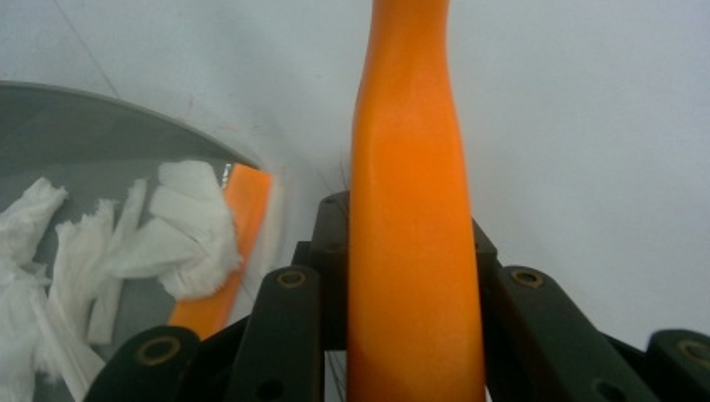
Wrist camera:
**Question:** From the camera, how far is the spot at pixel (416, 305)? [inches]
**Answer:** about 2.7 inches

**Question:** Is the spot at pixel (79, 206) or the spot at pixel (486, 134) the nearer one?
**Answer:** the spot at pixel (79, 206)

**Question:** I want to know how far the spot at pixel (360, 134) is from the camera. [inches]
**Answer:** about 3.3 inches

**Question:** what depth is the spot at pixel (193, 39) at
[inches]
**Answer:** about 6.8 inches

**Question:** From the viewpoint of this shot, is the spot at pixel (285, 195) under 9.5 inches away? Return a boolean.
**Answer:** true

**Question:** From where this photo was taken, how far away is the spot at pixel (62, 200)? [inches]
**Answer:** about 5.6 inches

